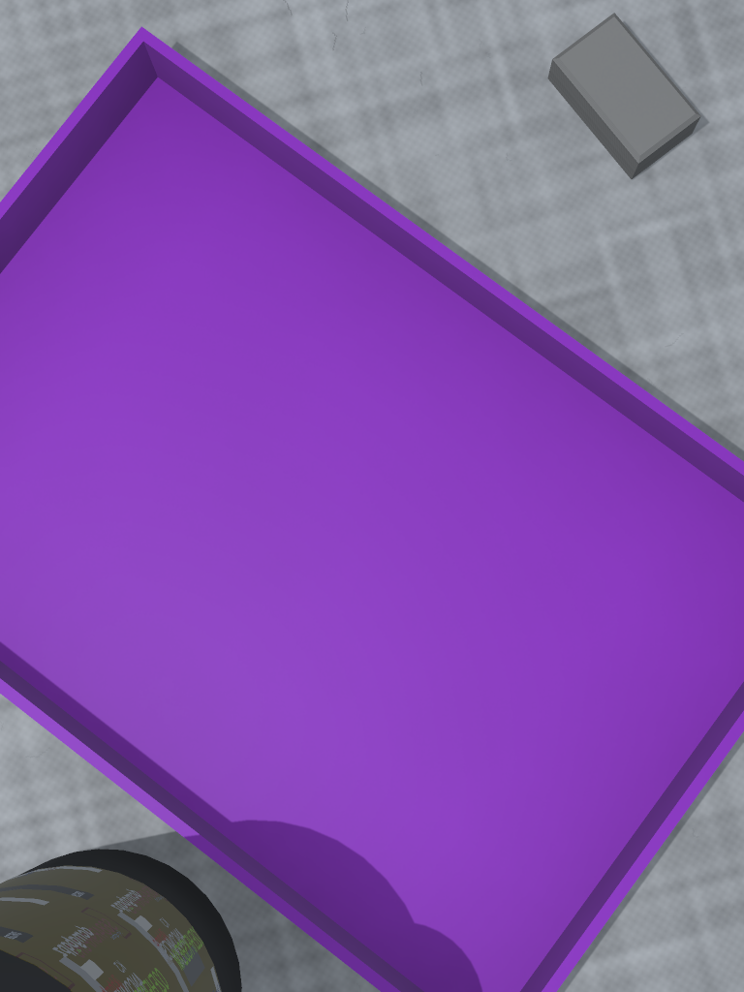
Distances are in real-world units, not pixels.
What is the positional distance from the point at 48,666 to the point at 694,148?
0.233m

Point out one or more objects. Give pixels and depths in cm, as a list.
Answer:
- block (623, 96): 41.8 cm

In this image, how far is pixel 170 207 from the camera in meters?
0.430

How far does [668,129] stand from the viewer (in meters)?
0.417

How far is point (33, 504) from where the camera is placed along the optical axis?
1.379ft

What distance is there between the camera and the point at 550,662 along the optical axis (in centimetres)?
41.2

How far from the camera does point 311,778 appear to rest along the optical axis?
1.342 feet

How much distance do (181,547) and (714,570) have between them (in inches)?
5.78

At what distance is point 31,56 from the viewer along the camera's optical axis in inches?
17.33

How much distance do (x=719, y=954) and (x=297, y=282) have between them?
0.712ft

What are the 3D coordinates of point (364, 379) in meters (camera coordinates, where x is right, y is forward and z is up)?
(-0.002, 0.423, 0.033)

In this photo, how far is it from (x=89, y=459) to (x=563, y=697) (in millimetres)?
147

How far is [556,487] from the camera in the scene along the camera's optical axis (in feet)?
1.371

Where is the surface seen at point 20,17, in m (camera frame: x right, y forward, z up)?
(-0.103, 0.442, 0.140)

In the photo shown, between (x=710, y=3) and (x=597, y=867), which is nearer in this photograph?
(x=597, y=867)

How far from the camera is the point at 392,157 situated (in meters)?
0.434
